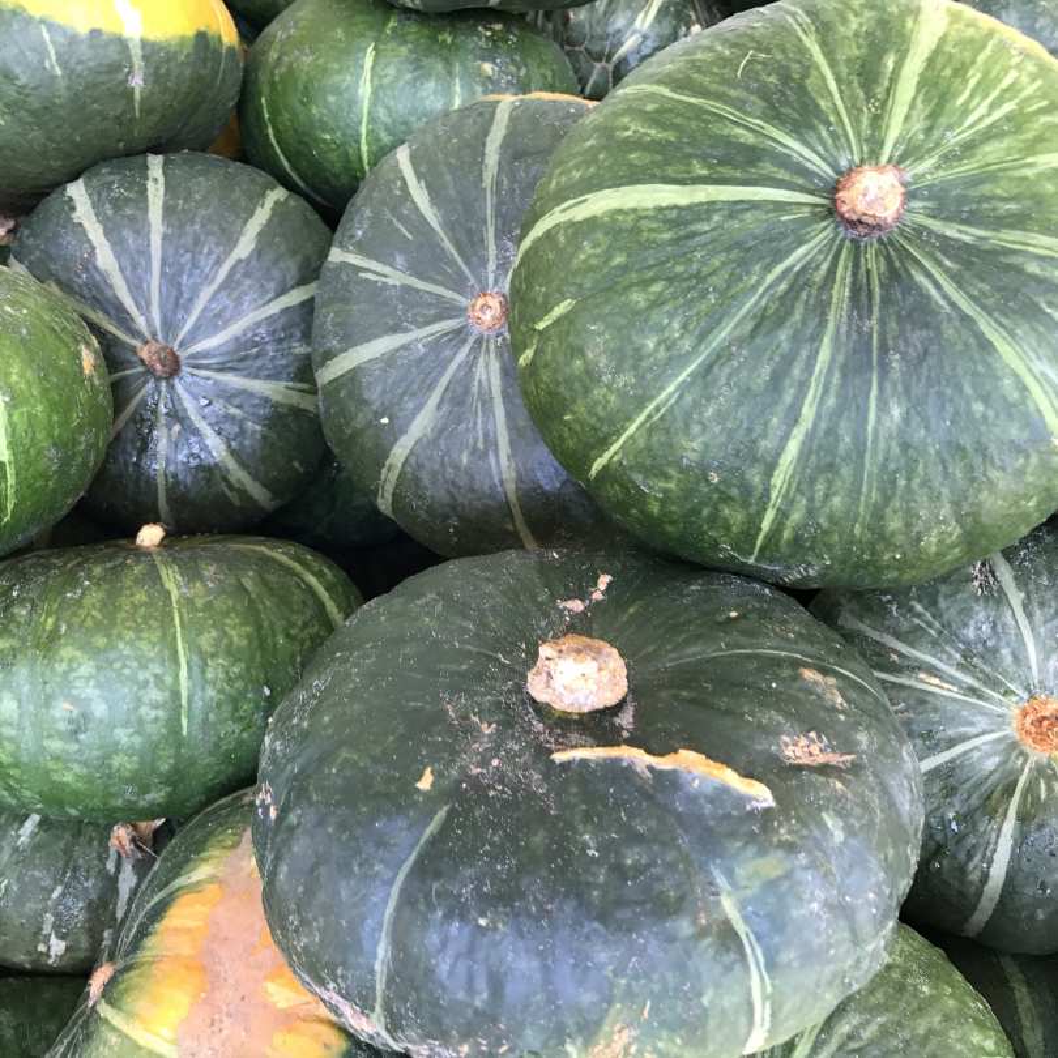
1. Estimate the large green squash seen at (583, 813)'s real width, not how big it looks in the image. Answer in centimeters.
About 19.6cm
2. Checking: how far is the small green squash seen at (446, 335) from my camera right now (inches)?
About 24.4in
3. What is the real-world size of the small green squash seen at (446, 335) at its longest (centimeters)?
About 16.8cm
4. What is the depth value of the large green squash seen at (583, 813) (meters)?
About 0.481m
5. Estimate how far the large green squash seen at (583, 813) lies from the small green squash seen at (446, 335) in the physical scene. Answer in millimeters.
About 215mm
